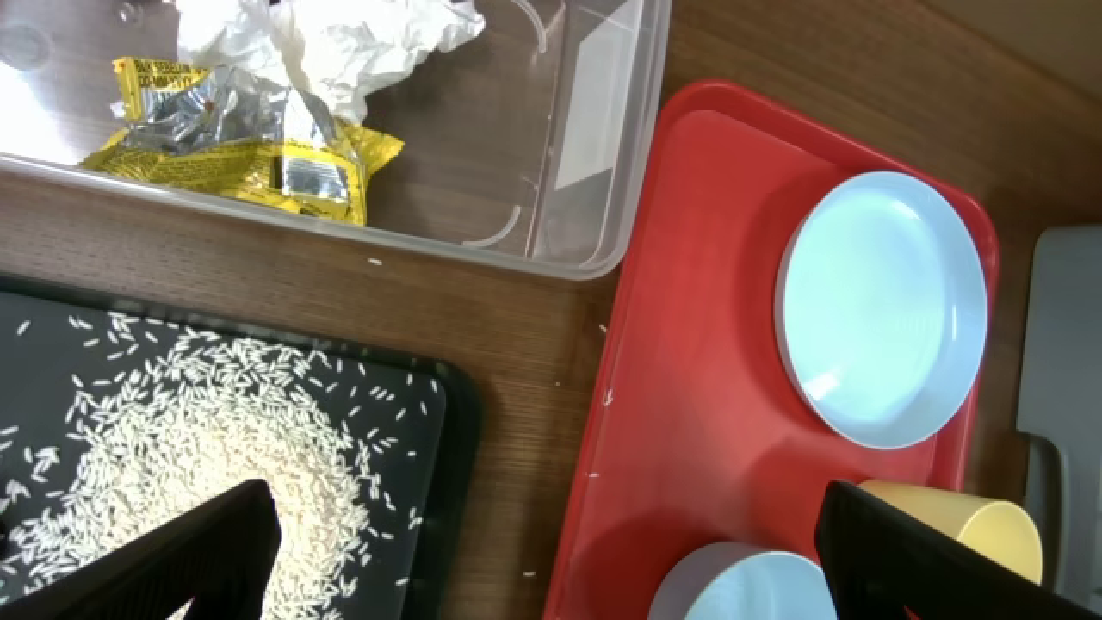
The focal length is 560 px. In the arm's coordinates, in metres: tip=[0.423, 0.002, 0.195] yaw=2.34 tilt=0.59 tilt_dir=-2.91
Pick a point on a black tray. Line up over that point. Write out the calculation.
Black tray: pixel (43, 355)
Where the gripper would land: (423, 392)
Error right in the image ≈ -0.159 m
Error up in the image ≈ 0.019 m
Image right, in the arm's axes = (cos(yaw), sin(yaw)) = (cos(2.34), sin(2.34)) = (-0.696, 0.718)
Image up, in the arm's axes = (-sin(yaw), cos(yaw)) = (-0.718, -0.696)
Move = error right × image right + error up × image up = -0.159 × (-0.696, 0.718) + 0.019 × (-0.718, -0.696) = (0.097, -0.127) m
New position = tip + move = (0.423, 0.002) + (0.097, -0.127) = (0.520, -0.125) m
Distance to move = √(0.097² + (-0.127)²) = 0.160 m
Lined up before moving (within 0.02 m)? 0.160 ≥ 0.02, so no
